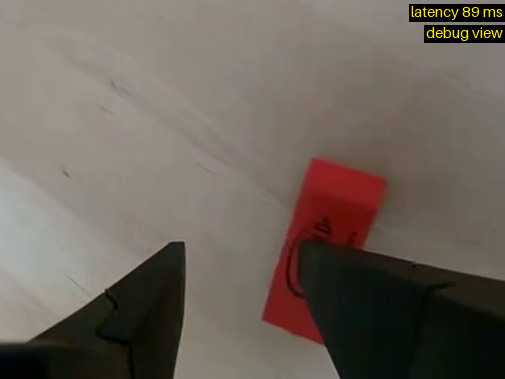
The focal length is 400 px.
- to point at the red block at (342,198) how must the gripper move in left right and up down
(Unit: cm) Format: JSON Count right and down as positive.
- {"right_cm": 2.1, "down_cm": -2.1}
